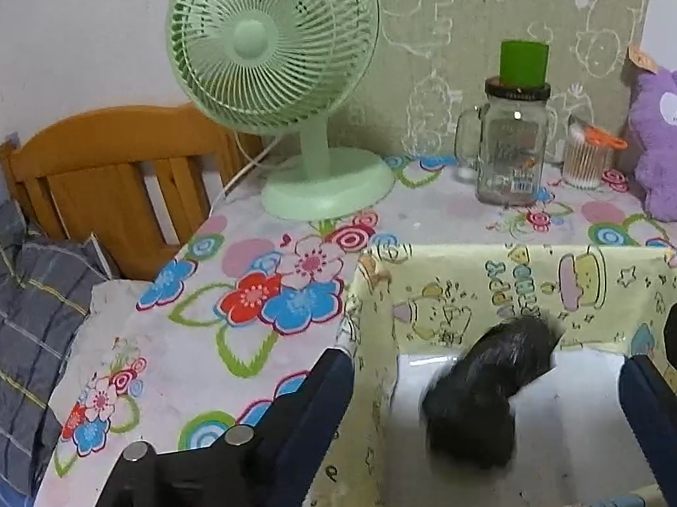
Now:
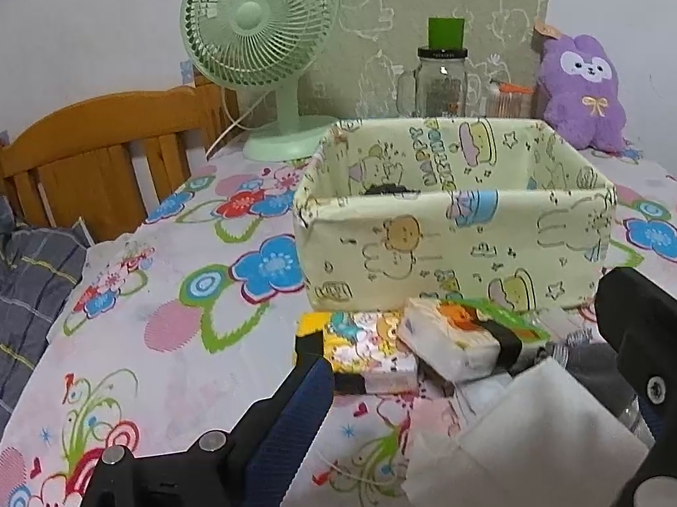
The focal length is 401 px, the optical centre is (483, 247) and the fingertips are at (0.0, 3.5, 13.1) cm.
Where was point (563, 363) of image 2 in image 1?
out of view
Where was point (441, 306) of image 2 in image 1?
out of view
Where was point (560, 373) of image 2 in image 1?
out of view
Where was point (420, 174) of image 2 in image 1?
[497, 320]
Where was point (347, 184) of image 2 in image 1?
[391, 329]
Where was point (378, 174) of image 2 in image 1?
[435, 318]
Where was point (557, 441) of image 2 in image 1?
out of view
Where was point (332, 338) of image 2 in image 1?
out of view
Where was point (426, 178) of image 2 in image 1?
[505, 323]
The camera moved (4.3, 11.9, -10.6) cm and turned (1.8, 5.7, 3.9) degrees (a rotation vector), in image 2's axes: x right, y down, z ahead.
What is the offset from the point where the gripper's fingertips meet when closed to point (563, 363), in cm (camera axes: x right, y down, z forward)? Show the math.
In image 1: out of view, so can't triangulate
Estimated depth ≈ 18.7 cm
Right of the camera ≈ 3.9 cm
Down from the camera ≈ 5.7 cm
From the fingertips = (right, down, depth) - fingertips = (3.9, 5.7, 18.7) - (0.0, 3.5, 13.1) = (3.9, 2.2, 5.6) cm
Between the fingers? no
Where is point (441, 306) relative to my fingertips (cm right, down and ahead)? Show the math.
In image 1: out of view, so can't triangulate
Estimated depth ≈ 21.3 cm
Right of the camera = (x - centre x) · depth / focal length = (441 - 483) · 21.3 / 401 = -2.2 cm
Down from the camera = (y - centre y) · depth / focal length = (306 - 247) · 21.3 / 401 = 3.1 cm
From the fingertips = (right, down, depth) - fingertips = (-2.2, 3.1, 21.3) - (0.0, 3.5, 13.1) = (-2.2, -0.4, 8.2) cm
Between the fingers? no
